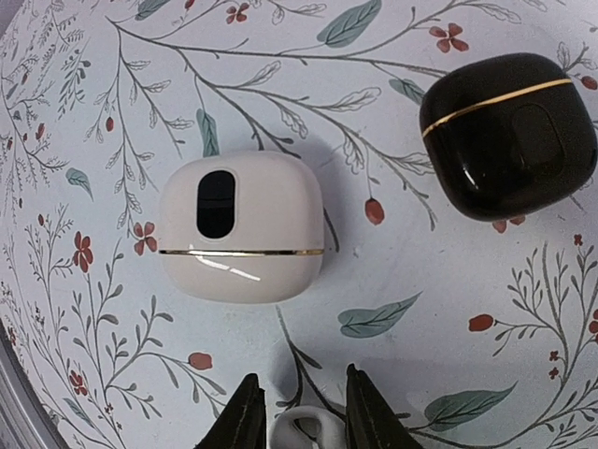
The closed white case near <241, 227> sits 8.2 centimetres from the camera.
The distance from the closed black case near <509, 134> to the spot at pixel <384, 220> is 4.5 centimetres.
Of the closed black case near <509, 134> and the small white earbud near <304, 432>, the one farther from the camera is the small white earbud.
